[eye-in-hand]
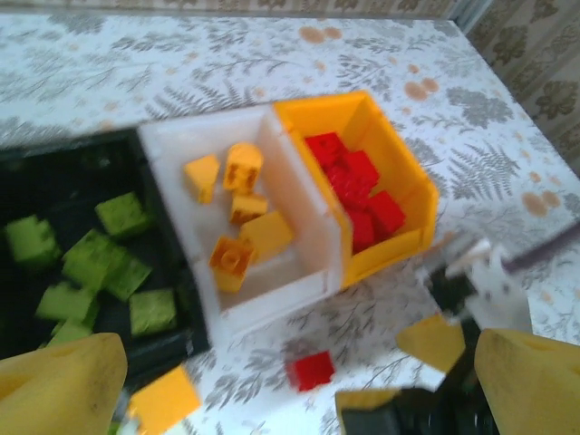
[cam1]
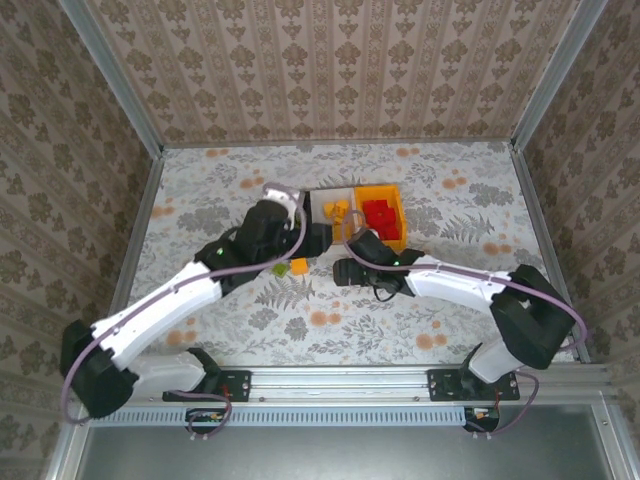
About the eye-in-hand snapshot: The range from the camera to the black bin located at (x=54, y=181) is 27.9 cm.
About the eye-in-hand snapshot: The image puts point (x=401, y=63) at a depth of 56.9 cm.
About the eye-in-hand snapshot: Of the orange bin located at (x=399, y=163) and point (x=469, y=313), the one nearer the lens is point (x=469, y=313).
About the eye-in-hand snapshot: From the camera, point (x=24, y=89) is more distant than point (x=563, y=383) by 29.3 cm.
